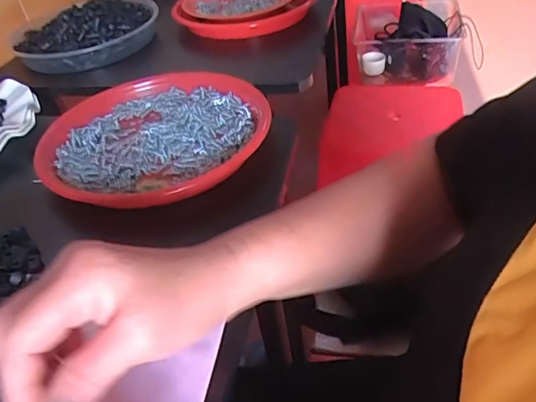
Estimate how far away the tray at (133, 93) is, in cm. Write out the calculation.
Opposite edges: (34, 170), (270, 110)
Physical size ≈ 25.9 cm
Size in pixels = √((270 − 34)² + (170 − 110)²) = 244 px
Focal length ≈ 490 px
Depth = focal length × physical size / size in pixels = 490 × 25.9 / 244 = 52.0 cm
